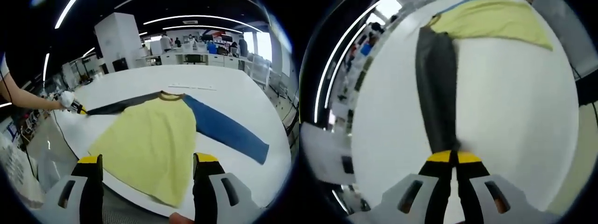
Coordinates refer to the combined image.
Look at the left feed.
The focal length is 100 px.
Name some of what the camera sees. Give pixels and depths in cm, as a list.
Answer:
- shirt (154, 140): 29.7 cm

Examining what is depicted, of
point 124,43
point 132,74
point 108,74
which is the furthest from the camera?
point 124,43

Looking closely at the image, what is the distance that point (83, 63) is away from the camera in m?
5.279

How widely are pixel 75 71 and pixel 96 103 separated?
6.786 meters

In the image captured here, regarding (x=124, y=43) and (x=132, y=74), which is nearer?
(x=132, y=74)

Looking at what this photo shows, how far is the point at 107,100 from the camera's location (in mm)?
625

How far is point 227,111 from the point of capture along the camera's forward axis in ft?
0.995

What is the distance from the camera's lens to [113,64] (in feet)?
8.372

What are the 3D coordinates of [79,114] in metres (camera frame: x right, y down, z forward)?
(-0.490, 0.017, 0.587)

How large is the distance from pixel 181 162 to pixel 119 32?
10.603ft

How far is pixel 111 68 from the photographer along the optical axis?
303.8 centimetres

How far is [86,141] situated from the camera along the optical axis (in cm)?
35.8

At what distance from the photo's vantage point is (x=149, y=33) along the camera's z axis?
5.081 meters

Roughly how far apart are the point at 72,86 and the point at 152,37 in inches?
222.60

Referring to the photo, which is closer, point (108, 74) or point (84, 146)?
point (84, 146)

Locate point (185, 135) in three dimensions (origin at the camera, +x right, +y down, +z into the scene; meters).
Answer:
(0.110, 0.067, 0.270)

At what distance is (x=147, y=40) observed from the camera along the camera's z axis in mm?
5079

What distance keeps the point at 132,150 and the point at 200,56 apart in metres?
3.337
